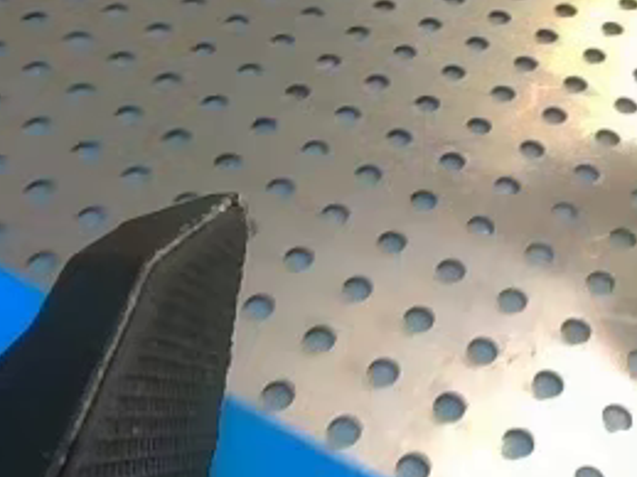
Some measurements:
**Question:** Let me know the depth of point (205, 239). Answer in inches.
**Answer:** approximately 3.8 inches

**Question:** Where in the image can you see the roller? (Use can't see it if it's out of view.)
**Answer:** can't see it

